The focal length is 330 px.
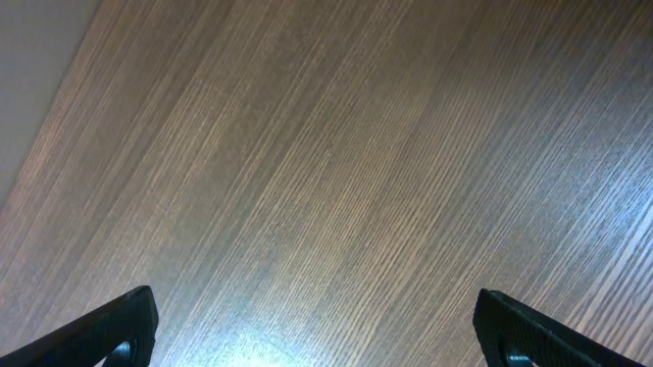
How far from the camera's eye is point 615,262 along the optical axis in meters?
0.238

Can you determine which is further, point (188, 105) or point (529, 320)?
point (188, 105)

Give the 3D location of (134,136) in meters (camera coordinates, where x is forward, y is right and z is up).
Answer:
(0.322, -0.185, 0.045)

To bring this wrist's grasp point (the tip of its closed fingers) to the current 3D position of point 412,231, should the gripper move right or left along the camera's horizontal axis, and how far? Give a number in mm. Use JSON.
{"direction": "right", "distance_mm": 72}

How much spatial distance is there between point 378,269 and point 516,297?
0.346ft

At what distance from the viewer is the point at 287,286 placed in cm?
28.3

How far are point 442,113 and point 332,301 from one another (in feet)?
0.587

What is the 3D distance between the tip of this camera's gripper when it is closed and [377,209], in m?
0.184

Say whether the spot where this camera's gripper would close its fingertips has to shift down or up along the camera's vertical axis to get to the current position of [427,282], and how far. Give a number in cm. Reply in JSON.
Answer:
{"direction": "down", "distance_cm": 4.5}

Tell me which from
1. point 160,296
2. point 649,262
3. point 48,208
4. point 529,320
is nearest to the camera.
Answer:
point 529,320

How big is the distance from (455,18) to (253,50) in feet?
0.581

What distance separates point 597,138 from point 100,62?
1.483 feet

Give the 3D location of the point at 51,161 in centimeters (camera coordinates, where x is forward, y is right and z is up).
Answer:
(33.9, -28.2, 2.1)

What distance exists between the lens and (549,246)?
9.71 inches

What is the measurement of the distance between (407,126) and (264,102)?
0.128 m

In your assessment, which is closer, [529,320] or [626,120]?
[529,320]

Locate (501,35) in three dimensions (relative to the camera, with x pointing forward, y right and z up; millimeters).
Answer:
(264, 143, 118)

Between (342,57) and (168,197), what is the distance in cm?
20.5

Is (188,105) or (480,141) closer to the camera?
(480,141)

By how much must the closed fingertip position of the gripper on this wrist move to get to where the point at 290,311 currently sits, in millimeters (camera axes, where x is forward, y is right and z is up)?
(186, -28, -75)

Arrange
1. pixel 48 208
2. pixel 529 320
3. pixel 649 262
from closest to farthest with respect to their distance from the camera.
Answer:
pixel 529 320 < pixel 649 262 < pixel 48 208

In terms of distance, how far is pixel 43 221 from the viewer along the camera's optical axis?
33.6 cm

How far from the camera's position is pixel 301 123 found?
291mm

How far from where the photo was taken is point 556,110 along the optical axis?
0.252 metres

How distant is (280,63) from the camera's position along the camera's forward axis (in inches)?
11.75

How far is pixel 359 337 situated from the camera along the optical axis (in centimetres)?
26.9

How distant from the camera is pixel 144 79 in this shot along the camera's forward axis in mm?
325
